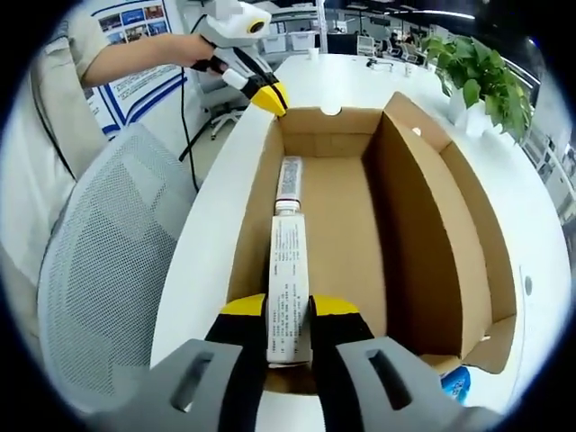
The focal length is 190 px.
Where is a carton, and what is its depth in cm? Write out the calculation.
Location: (288, 286)
Edge pixels: (268, 290), (309, 289)
Span in the image = sqrt((309 - 268)^2 + (290 - 289)^2) = 41 px
Actual span ≈ 2.6 cm
Distance = focal length * actual span / span in the image = 190 * 2.6 / 41 = 12.0 cm
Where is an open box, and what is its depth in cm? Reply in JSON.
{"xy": [432, 234], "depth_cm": 12.3}
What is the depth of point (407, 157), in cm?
16.7
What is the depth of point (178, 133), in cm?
154.5
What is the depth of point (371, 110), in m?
0.216
